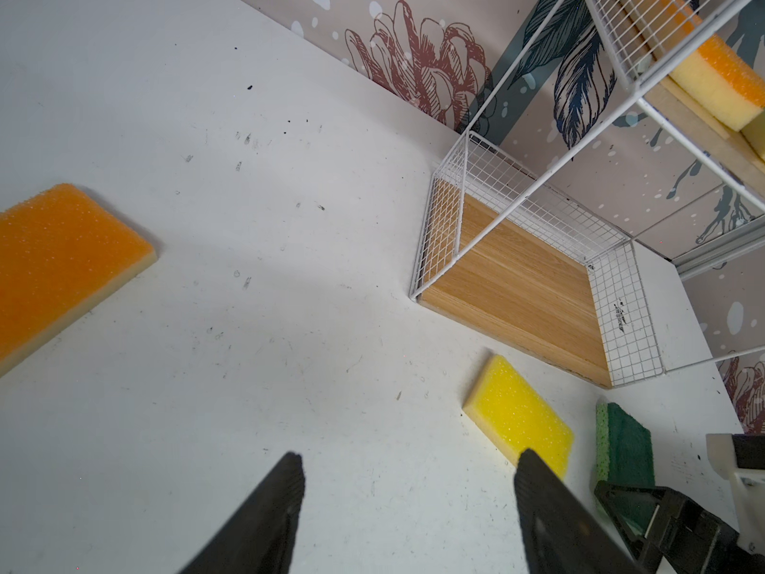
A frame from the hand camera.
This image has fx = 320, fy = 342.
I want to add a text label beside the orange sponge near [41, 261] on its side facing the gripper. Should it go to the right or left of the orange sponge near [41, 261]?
right
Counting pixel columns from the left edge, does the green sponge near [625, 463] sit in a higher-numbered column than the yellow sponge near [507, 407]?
yes
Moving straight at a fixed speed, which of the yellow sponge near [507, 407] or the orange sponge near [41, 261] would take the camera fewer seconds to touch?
the orange sponge
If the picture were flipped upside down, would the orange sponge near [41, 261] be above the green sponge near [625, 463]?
no
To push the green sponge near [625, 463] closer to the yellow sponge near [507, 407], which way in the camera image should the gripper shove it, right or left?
left
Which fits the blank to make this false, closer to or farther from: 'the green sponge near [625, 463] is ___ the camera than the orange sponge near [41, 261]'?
closer to
